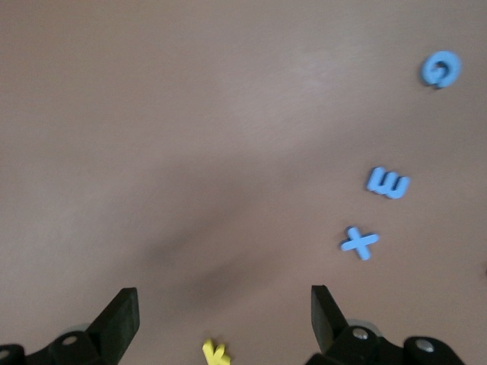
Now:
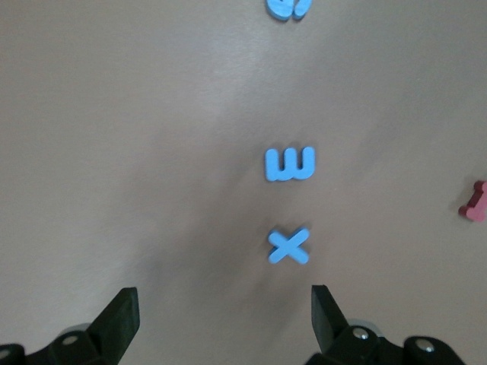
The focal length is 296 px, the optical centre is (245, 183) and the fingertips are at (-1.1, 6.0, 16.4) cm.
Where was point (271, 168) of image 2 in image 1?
[372, 181]
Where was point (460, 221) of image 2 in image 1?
[483, 278]
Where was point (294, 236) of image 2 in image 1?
[366, 237]
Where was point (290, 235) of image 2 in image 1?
[364, 234]
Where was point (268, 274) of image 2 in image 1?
[332, 257]
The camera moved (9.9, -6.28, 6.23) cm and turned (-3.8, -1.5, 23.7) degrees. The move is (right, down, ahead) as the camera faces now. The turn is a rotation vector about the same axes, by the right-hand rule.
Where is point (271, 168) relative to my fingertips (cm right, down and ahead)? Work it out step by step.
Match in image 1: (372, 181)
Lens distortion: small
Without the rotation = (372, 181) rotated by (3.8, 1.5, -23.7) degrees = (366, 108)
Shift in x = 366 - 271 = 95 px
Pixels from centre = 366 - 245 = 121 px
Depth = (focal length * move right - pixels from centre * move ahead) / shift = (296 * 9.9 - 121 * 6.23) / 95 = (2930.4 - 753.83) / 95 = 2176.57 / 95 = 22.9 cm
Right of the camera = (x - centre x) * depth / focal length = (271 - 245) * 22.9 / 296 = 2.0 cm
Down from the camera = (y - centre y) * depth / focal length = (168 - 183) * 22.9 / 296 = -1.2 cm
From the fingertips = (right, down, depth) - fingertips = (2.0, -1.2, 22.9) - (-1.1, 6.0, 16.4) = (3.1, -7.2, 6.5) cm
Between the fingers? no
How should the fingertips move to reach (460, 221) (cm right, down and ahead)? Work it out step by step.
Match in image 1: (483, 278)
Lens distortion: small
Without the rotation = (483, 278) rotated by (3.8, 1.5, -23.7) degrees = (509, 153)
Shift in y = 153 - 221 = -68 px
Pixels from centre = 153 - 183 = -30 px
Depth = (focal length * move down - pixels from centre * move ahead) / shift = (296 * (-6.28) - (-30) * 6.23) / (-68) = (-1858.88 - (-186.9)) / (-68) = -1671.98 / (-68) = 24.6 cm
Right of the camera ~ 18.2 cm
Down from the camera ~ 3.2 cm
From the fingertips = (right, down, depth) - fingertips = (18.2, 3.2, 24.6) - (-1.1, 6.0, 16.4) = (19.3, -2.8, 8.2) cm
Between the fingers? no
